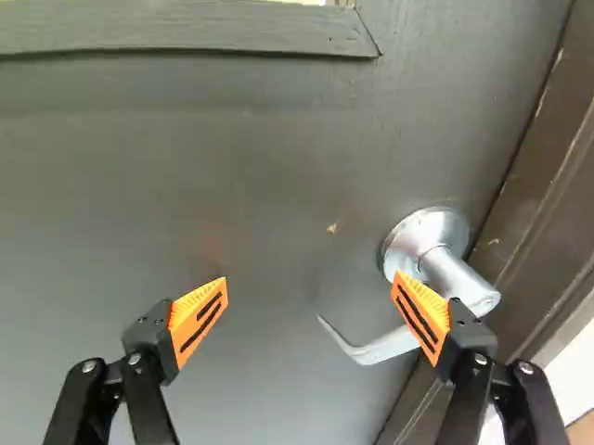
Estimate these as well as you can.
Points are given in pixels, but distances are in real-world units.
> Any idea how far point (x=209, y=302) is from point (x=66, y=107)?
13.8 cm.
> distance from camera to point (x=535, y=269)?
17.7 cm.
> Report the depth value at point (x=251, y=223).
16.6 cm.
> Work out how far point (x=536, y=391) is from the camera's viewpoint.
8.7 cm.
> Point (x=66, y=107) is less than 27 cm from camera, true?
Yes.
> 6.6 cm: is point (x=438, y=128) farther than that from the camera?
Yes.
